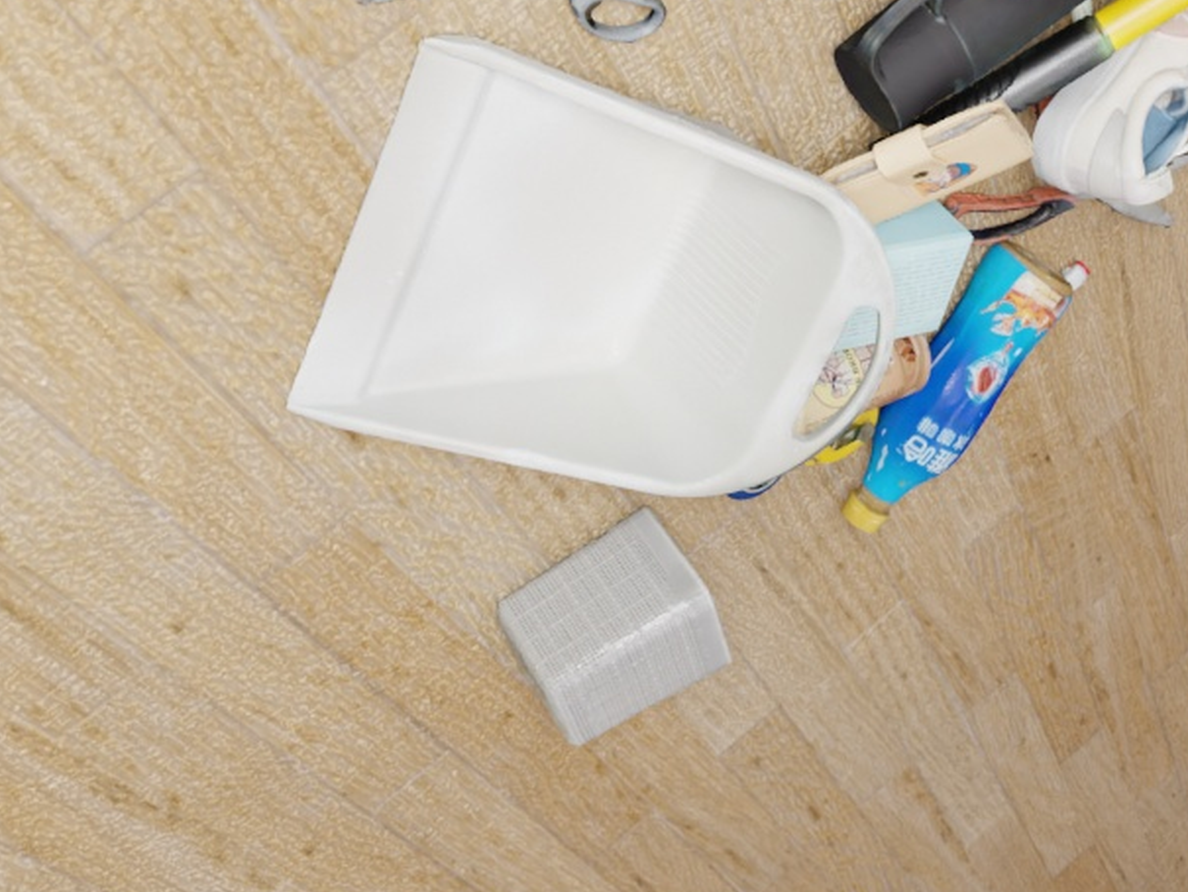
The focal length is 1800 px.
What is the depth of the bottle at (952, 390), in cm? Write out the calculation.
Edge pixels: (1033, 265), (853, 526)
True size: about 21.4 cm
Size in the image = sqrt((1033 - 853)^2 + (526 - 265)^2) = 317 px
Distance = focal length * true size / size in the image = 1800 * 21.4 / 317 = 121.5 cm
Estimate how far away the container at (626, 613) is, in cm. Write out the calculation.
Edge pixels: (530, 678), (701, 578)
True size: about 12.3 cm
Size in the image = sqrt((701 - 530)^2 + (678 - 578)^2) = 198 px
Distance = focal length * true size / size in the image = 1800 * 12.3 / 198 = 111.8 cm
